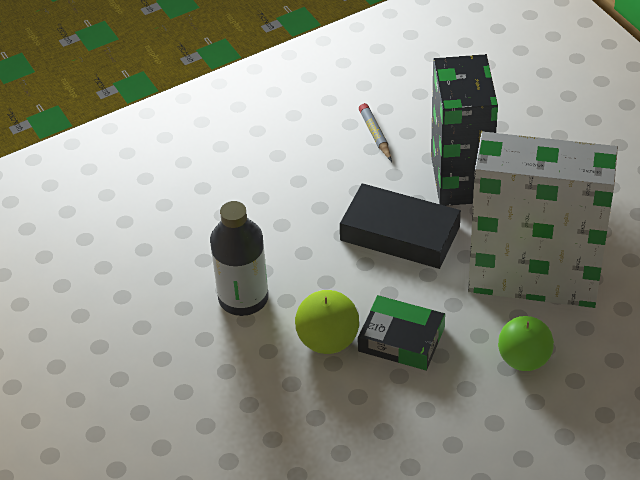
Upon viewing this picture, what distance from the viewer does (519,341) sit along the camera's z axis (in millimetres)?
1684

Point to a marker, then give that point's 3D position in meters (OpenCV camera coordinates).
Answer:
(375, 129), at (0.074, -0.146, 1.979)

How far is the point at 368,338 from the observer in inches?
68.00

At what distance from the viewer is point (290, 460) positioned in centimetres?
165.3

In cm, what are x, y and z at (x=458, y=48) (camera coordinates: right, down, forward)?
(19.5, -27.0, 210.2)

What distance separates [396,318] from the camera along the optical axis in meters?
1.745

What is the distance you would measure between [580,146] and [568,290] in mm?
193

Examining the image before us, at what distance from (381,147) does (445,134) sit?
0.171 metres

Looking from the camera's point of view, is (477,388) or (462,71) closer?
(477,388)

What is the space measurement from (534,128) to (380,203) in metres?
0.265

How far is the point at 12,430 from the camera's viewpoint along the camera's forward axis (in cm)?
169.4

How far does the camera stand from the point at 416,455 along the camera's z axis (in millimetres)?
1651

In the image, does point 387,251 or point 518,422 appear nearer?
point 518,422

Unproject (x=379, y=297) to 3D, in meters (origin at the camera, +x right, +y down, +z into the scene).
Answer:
(0.070, 0.068, 1.768)

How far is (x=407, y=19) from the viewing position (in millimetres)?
2148

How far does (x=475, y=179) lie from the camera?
1.658m

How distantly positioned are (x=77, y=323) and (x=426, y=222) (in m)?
0.442
